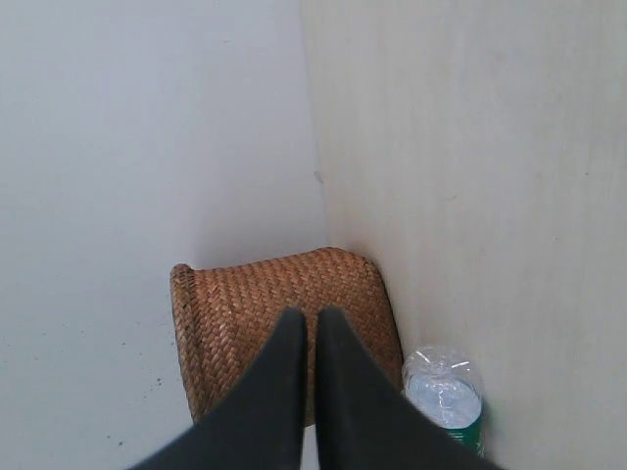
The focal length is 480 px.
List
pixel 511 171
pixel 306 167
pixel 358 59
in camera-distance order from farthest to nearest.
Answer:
1. pixel 306 167
2. pixel 358 59
3. pixel 511 171

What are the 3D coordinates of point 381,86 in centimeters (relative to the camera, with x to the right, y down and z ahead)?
(6.3, -11.4, 43.5)

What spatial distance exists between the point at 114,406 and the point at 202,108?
48.1 centimetres

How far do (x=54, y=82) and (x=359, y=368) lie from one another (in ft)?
1.90

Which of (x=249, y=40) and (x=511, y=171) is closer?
(x=511, y=171)

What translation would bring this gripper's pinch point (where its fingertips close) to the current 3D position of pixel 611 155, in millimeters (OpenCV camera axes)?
(133, -57, 94)

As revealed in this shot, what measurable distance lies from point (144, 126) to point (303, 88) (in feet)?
0.69

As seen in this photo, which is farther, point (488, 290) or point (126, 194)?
point (126, 194)

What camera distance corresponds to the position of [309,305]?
534mm

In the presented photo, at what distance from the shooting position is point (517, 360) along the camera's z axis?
333 mm

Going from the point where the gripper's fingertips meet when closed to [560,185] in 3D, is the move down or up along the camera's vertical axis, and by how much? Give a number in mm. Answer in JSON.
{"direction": "up", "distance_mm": 46}

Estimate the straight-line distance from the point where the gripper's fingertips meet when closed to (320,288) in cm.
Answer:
42.7

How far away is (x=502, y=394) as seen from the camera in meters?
0.37

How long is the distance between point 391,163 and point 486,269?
15.3cm

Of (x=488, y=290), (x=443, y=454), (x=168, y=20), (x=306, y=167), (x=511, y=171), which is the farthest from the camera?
(x=306, y=167)

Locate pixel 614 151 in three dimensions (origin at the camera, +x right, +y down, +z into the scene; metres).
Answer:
(0.132, -0.027, 0.212)

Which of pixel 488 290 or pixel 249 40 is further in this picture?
pixel 249 40

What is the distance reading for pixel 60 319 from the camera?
2.181 feet

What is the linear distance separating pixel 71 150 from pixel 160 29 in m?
0.18

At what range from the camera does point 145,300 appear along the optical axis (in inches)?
27.35

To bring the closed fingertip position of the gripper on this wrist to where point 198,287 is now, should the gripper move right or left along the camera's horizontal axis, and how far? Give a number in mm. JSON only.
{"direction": "left", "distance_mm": 132}

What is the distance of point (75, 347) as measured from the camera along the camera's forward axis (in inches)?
27.12

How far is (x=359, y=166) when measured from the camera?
551 mm

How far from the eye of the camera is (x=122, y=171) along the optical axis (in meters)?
0.61

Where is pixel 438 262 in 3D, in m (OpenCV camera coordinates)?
(0.109, 0.043, 0.415)

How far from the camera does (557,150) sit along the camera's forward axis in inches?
9.66

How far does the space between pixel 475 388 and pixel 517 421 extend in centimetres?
5.5
